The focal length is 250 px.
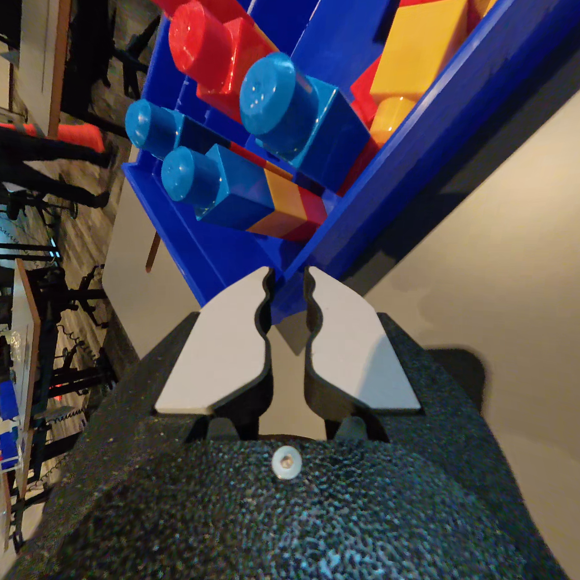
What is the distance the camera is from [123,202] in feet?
1.578

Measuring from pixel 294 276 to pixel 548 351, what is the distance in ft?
0.503

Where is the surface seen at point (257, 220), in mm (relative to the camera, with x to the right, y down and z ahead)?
(-20, -43, 155)

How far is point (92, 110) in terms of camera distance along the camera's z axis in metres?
2.707

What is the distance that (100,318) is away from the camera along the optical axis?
9.320ft

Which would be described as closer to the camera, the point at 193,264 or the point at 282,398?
the point at 193,264

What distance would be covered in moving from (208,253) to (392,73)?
168 mm

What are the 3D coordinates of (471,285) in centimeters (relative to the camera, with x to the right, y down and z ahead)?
(12.0, -0.3, 16.6)

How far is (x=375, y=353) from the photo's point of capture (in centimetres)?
7.9

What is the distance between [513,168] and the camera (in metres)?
0.152

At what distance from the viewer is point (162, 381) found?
0.070 meters

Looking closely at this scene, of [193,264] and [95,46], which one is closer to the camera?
[193,264]

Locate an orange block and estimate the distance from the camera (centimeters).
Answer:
[418,49], 12.9 centimeters

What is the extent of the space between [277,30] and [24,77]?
2040 mm

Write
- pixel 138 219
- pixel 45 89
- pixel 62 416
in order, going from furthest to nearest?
pixel 62 416 → pixel 45 89 → pixel 138 219

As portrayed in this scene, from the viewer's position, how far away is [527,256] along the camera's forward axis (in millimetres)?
149

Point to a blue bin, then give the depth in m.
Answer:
(411,175), 0.138 m

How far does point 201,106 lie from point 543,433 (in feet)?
1.145

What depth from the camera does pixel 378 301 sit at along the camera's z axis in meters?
0.202
